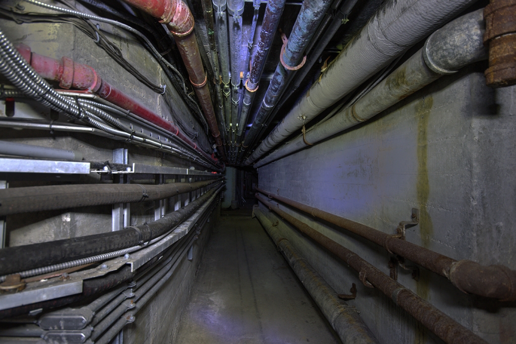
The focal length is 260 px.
Length of the pipe flange at pixel (431, 62) (longest side) (meters)?
About 0.15 m

how far the metal bracket on wall at pixel (408, 223) from the pipe flange at pixel (431, 62)
Use meters.
About 0.78 m

For this image, determine the depth of the pipe flange at pixel (431, 62). Use meters.
About 1.07 m

